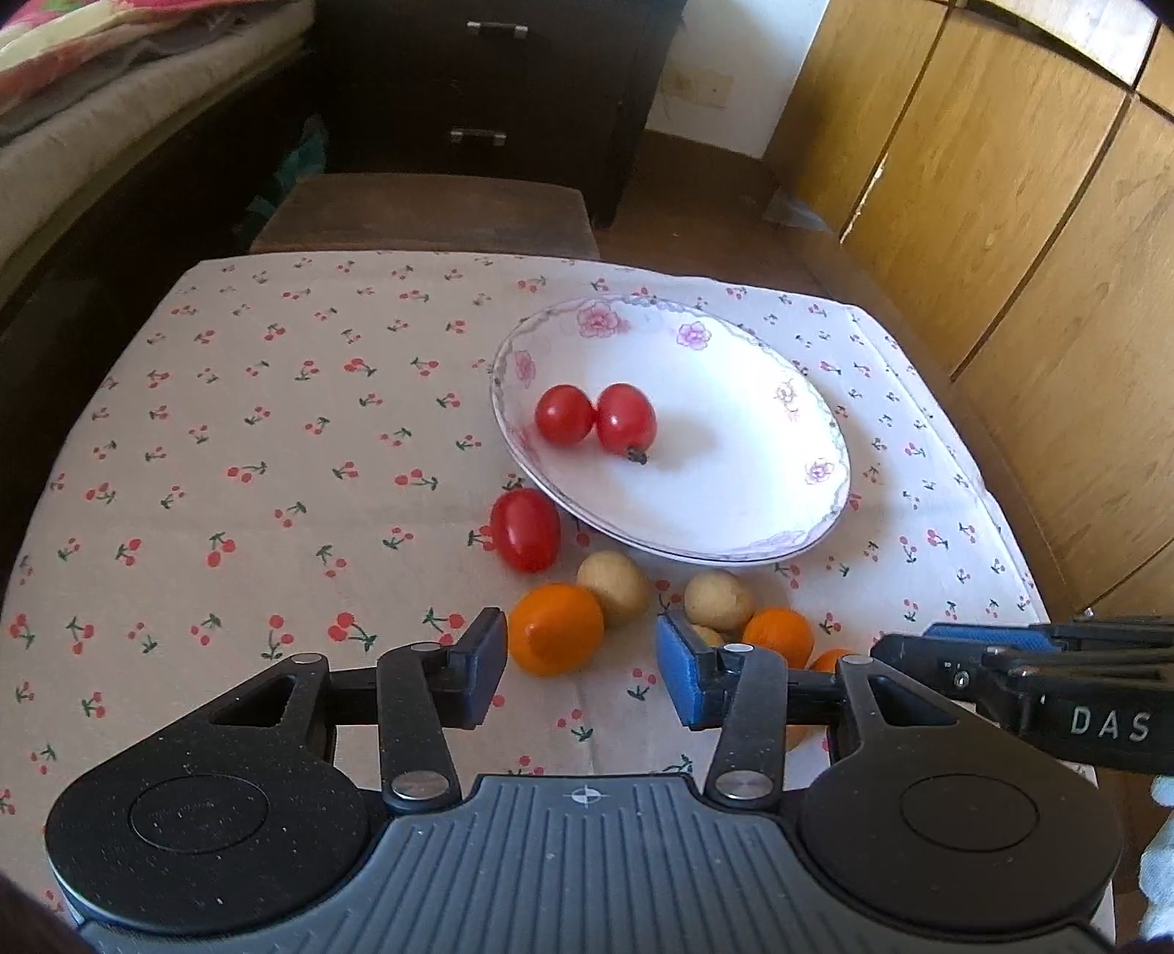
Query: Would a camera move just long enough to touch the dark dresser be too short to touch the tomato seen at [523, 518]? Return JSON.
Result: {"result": "no"}
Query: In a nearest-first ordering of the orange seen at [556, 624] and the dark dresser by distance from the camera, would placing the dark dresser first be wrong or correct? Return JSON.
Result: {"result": "wrong"}
